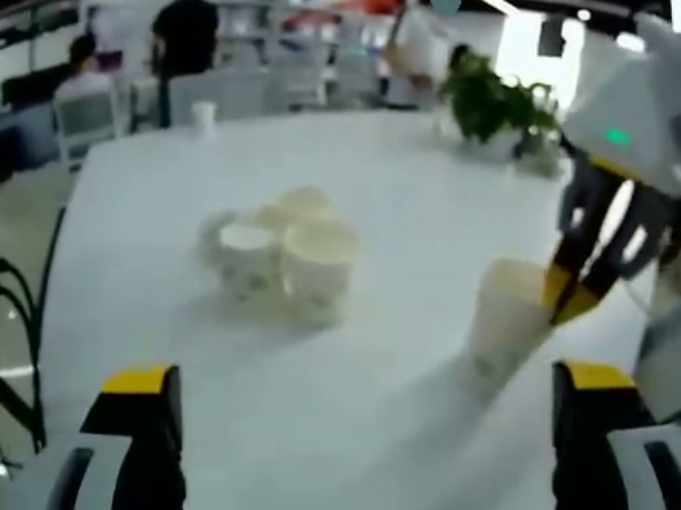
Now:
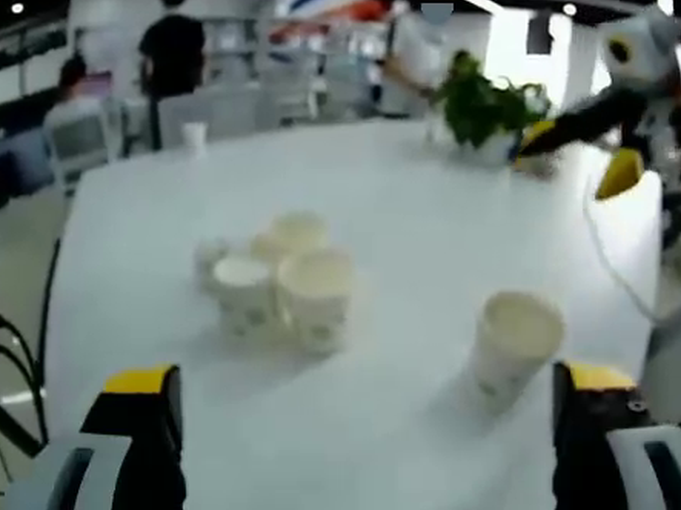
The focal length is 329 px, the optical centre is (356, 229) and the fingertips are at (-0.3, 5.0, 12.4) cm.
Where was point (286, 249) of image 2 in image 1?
[293, 217]
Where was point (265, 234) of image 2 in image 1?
[271, 205]
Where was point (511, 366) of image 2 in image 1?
[509, 339]
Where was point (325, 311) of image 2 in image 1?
[328, 276]
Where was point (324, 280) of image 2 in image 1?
[329, 248]
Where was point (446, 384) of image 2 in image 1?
[444, 361]
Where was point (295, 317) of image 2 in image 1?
[296, 287]
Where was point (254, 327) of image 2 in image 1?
[256, 293]
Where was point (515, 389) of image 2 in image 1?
[513, 366]
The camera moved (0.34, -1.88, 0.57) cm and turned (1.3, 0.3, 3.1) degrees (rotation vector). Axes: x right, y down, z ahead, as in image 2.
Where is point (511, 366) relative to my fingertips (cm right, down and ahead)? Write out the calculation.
Match in image 1: (509, 339)
Lens distortion: too large to triangulate
Depth by eye ≈ 20.2 cm
Right of the camera ≈ 11.1 cm
Down from the camera ≈ 9.8 cm
Offset = (right, down, depth) − fingertips = (11.1, 9.8, 20.2) − (-0.3, 5.0, 12.4) = (11.4, 4.8, 7.8) cm
If I closed now, would that point be between the fingertips? no
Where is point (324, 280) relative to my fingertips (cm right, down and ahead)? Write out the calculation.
Match in image 1: (329, 248)
Lens distortion: small
Without the rotation = (329, 248) rotated by (-1.3, -0.3, -3.1) degrees = (328, 257)
Parallax in y = 257 − 280 = -23 px
Pixels from centre = 257 − 229 = 28 px
Depth = (focal length × move down − pixels from centre × move ahead) / parallax = (329 × (-1.88) − 28 × 0.57) / (-23) = (-618.52 − 15.96) / (-23) = -634.48 / (-23) = 27.6 cm
Right of the camera = (x − centre x) × depth / focal length = (324 − 356) × 27.6 / 329 = -2.7 cm
Down from the camera = (y − centre y) × depth / focal length = (280 − 229) × 27.6 / 329 = 4.3 cm
Offset = (right, down, depth) − fingertips = (-2.7, 4.3, 27.6) − (-0.3, 5.0, 12.4) = (-2.4, -0.7, 15.2) cm
If I closed now, would that point be between the fingertips? no
